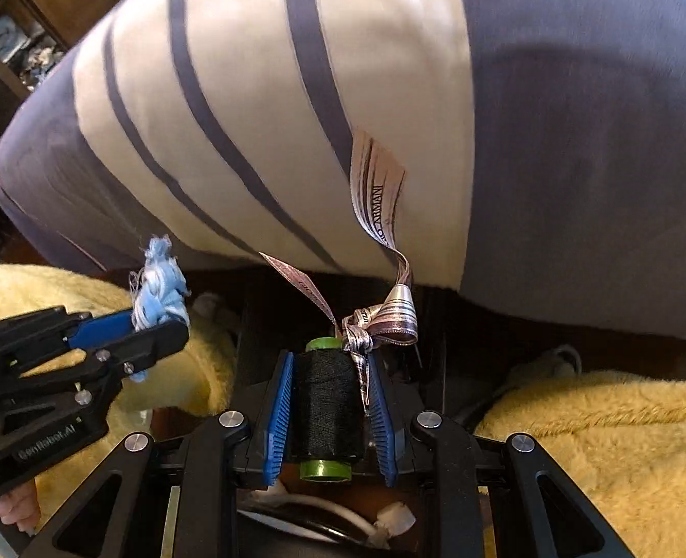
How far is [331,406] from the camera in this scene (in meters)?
0.105

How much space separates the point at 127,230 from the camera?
0.244 metres

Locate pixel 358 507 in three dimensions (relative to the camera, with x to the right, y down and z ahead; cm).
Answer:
(2.8, 33.6, 38.0)

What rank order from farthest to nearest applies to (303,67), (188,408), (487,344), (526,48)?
(487,344), (188,408), (303,67), (526,48)

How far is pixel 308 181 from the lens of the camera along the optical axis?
136mm

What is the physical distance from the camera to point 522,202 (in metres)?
0.108

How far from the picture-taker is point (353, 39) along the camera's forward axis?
74 mm

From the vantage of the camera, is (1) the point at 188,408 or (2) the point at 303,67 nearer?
(2) the point at 303,67

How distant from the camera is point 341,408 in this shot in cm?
10.5

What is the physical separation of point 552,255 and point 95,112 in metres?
0.251

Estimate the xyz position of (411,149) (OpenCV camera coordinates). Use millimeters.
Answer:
(24, -45, 103)

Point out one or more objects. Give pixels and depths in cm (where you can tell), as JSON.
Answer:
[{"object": "shaggy yellow plush blanket", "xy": [610, 459]}, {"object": "silver-and-pink striped printed ribbon", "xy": [379, 233]}, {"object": "green plastic core", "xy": [325, 470], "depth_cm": 9.2}]

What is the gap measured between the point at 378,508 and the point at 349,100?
49.2 centimetres

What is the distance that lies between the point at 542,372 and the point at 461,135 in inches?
15.47

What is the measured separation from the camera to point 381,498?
1.270 feet

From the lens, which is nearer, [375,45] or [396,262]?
[375,45]

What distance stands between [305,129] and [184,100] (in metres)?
0.055

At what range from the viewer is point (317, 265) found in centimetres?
24.8
